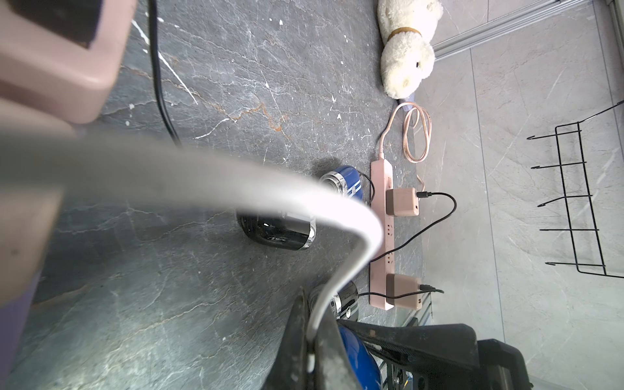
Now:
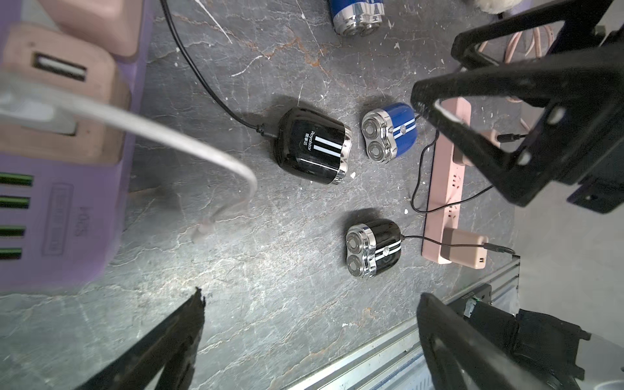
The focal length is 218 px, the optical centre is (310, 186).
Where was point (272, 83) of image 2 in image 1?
[238, 146]
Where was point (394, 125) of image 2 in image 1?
[348, 186]
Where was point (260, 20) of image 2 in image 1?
[227, 84]
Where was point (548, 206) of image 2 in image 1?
[442, 241]
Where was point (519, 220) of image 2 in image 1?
[425, 254]
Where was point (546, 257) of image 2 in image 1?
[447, 284]
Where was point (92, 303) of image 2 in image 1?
out of view
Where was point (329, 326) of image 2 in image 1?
out of view
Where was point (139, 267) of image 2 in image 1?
out of view
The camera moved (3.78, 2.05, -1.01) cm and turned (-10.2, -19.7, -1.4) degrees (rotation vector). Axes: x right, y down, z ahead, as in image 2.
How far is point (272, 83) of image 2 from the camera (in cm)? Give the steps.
Same point in image 1: (238, 146)
Lens distortion: small, but non-square pixels can throw off triangulation
Depth ≈ 18.9 cm
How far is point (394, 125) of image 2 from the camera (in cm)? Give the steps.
Same point in image 1: (348, 186)
Lens distortion: small
Corrected for the turn = (348, 186) rotated by (10.2, 19.7, 1.4) degrees = (436, 146)
Shift in x = 436 - 394 = 42 px
Pixels from centre = 436 - 310 = 126 px
Depth = (focal length × move right - pixels from centre × move ahead) / shift = (218 × 3.78 - 126 × (-1.01)) / 42 = (824.04 - (-127.26)) / 42 = 951.3 / 42 = 22.6 cm
